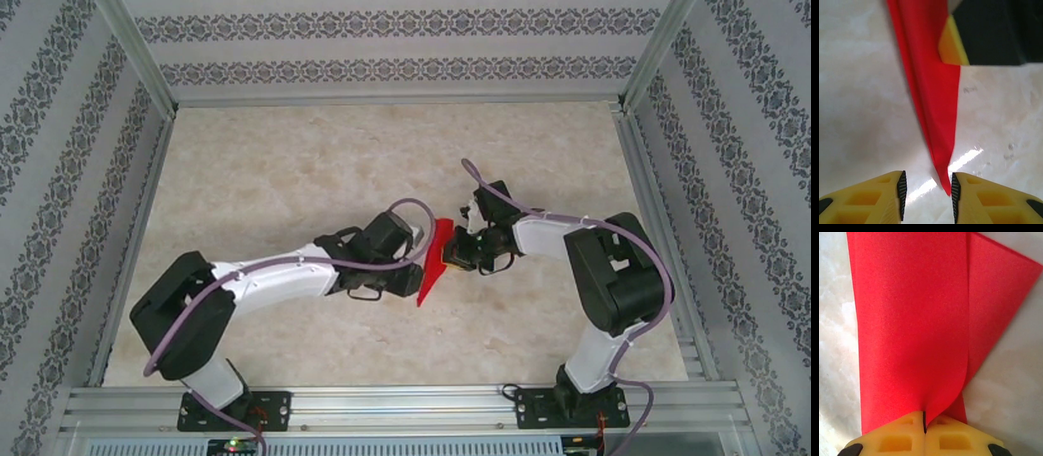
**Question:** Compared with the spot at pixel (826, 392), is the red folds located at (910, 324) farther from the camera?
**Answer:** no

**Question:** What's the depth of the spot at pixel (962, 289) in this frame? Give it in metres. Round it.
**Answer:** Along the camera's viewing axis, the spot at pixel (962, 289) is 0.06 meters out.

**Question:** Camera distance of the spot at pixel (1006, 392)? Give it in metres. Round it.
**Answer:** In camera coordinates, the spot at pixel (1006, 392) has a depth of 0.07 meters.

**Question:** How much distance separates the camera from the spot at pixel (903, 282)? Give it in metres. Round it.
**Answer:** The spot at pixel (903, 282) sits 0.07 meters from the camera.

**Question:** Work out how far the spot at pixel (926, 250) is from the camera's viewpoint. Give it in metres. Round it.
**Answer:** The distance between the camera and the spot at pixel (926, 250) comes out to 0.06 meters.

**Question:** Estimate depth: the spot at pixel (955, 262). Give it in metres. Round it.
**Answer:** The spot at pixel (955, 262) appears at a camera distance of 0.06 meters.

